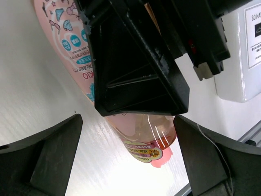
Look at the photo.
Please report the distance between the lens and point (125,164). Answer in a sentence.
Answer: Point (125,164) appears at a camera distance of 8.2 inches.
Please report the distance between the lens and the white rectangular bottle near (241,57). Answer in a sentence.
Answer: The white rectangular bottle near (241,57) appears at a camera distance of 7.9 inches.
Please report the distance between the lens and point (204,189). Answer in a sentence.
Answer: Point (204,189) appears at a camera distance of 3.6 inches.
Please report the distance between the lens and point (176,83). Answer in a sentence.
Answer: Point (176,83) appears at a camera distance of 3.0 inches.
